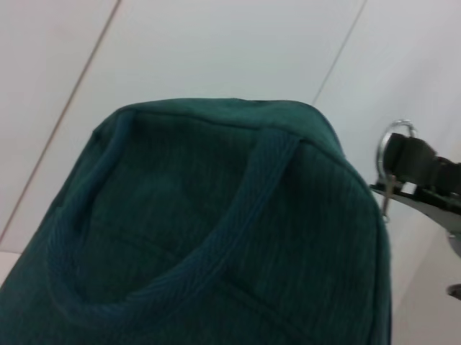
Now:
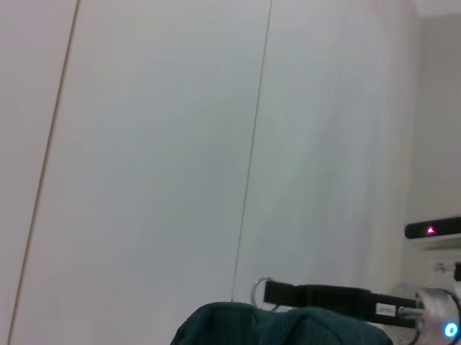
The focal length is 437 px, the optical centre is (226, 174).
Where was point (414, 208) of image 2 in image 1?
out of view
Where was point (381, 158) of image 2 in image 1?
[457, 129]
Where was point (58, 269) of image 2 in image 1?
[115, 90]
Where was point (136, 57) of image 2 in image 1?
out of view
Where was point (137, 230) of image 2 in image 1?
[199, 87]
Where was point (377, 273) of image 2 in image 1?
[404, 241]
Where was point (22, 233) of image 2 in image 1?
[92, 34]
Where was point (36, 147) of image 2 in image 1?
out of view
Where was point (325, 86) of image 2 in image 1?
[435, 24]
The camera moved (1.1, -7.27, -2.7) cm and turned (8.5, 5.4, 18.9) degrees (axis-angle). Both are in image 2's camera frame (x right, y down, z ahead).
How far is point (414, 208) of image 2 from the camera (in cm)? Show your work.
Match in image 1: out of view, so can't triangulate
Depth by eye ≈ 157.5 cm
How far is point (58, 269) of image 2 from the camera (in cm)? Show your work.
Match in image 1: (115, 90)
Lens distortion: small
Corrected for the turn = (115, 90) rotated by (-8.5, -5.4, -18.9) degrees = (61, 201)
Parallax in y = 201 - 269 = -68 px
Pixels from centre = 201 - 174 = 27 px
Depth = (focal length * move down - pixels from centre * move ahead) / parallax = (437 * (-7.27) - 27 * (-2.7)) / (-68) = (-3176.99 - (-72.9)) / (-68) = -3104.09 / (-68) = 45.6 cm
